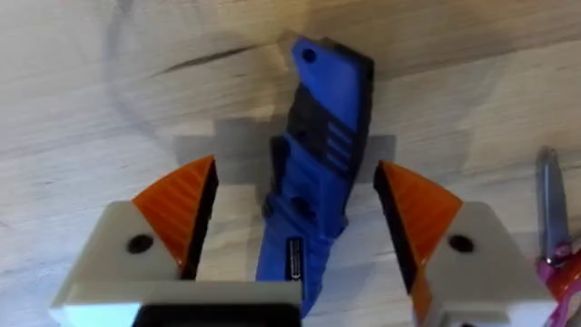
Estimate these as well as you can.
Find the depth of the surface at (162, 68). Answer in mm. ~192 mm
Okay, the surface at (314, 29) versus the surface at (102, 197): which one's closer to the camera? the surface at (314, 29)
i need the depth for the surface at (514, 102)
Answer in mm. ~214 mm
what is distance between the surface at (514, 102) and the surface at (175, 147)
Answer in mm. ~220 mm
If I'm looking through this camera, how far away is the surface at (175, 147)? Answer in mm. ~214 mm
